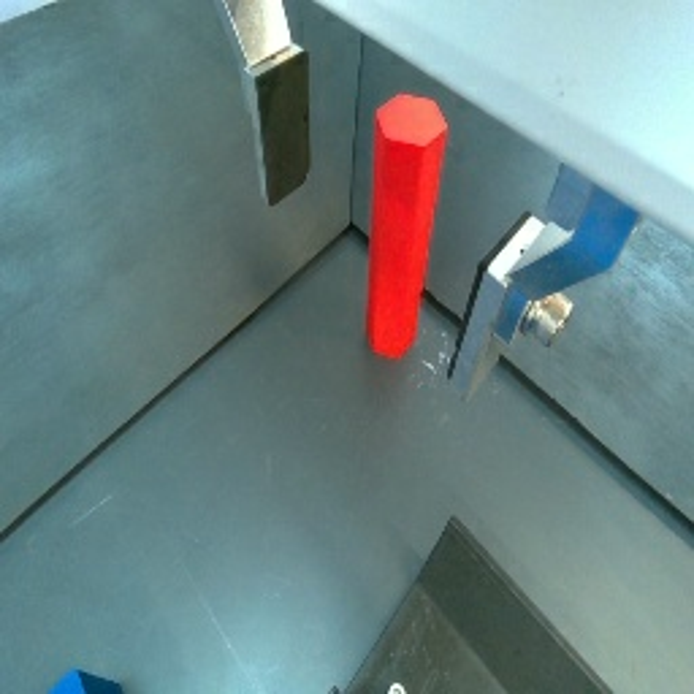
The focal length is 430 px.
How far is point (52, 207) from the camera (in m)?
0.288
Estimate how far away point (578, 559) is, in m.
0.276
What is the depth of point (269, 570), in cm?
27.6
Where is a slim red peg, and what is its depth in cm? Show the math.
Position in the image: (402, 231)
Edges: (371, 224), (431, 228)
Span in the image = √((431 − 371)² + (228 − 224)²) = 60 px
Physical span ≈ 3.9 cm
Depth = focal length × physical span ÷ span in the image = 430 × 3.9 ÷ 60 = 27.9 cm
